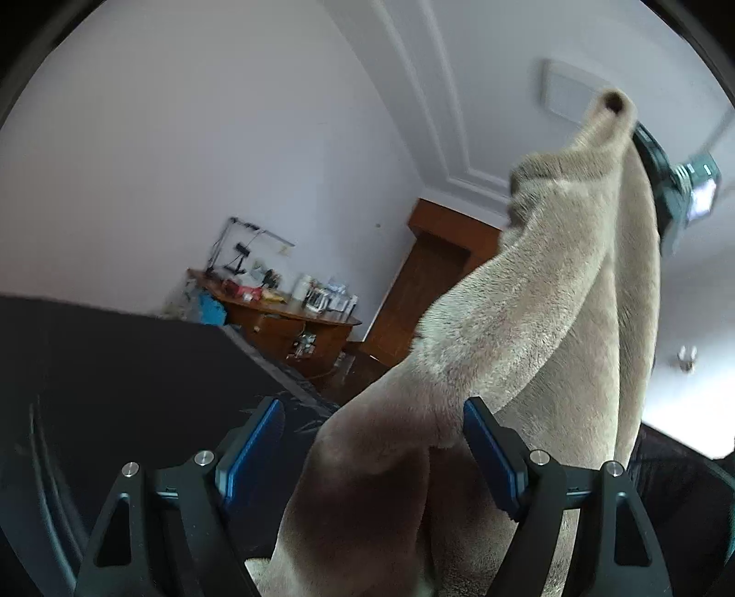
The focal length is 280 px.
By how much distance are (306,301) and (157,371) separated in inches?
84.29

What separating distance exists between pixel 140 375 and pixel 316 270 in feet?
8.058

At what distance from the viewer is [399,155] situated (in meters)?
2.899

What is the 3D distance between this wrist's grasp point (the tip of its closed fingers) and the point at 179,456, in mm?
303

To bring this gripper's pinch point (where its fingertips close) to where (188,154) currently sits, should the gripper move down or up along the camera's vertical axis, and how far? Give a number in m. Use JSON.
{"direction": "up", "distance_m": 0.989}

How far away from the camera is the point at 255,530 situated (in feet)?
0.766

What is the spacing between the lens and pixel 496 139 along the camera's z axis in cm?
206.6

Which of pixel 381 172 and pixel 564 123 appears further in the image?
pixel 381 172

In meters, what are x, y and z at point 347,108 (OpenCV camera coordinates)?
(-0.215, -1.849, 1.907)

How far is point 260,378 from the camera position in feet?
1.911

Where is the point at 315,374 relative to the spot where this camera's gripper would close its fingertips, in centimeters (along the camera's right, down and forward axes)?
(-52.5, 42.9, 241.5)

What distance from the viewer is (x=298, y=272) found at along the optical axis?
2.499 m

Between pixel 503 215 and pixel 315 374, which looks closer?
pixel 315 374

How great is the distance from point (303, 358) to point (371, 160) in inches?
80.54

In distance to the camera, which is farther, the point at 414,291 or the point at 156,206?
the point at 414,291

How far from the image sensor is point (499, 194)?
3.006 m

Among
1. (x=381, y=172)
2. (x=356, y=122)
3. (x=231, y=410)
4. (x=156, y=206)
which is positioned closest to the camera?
(x=231, y=410)

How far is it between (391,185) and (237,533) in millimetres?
3436

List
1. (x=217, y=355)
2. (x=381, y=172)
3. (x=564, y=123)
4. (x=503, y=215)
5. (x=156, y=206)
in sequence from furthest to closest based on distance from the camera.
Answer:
(x=503, y=215) > (x=381, y=172) > (x=564, y=123) > (x=156, y=206) > (x=217, y=355)

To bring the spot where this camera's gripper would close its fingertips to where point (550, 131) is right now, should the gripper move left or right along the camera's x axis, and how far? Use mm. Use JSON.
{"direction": "right", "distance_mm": 1413}

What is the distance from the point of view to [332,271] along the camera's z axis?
116.23 inches

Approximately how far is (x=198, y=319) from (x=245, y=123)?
129.8 cm

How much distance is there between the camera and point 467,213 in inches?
140.00

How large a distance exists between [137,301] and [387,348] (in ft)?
11.473

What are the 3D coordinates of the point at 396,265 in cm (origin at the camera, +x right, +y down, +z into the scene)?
(35.5, -89.1, 420.5)

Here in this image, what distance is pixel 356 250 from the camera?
3148 mm

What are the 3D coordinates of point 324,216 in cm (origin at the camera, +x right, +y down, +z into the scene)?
(-44.1, -98.4, 242.2)
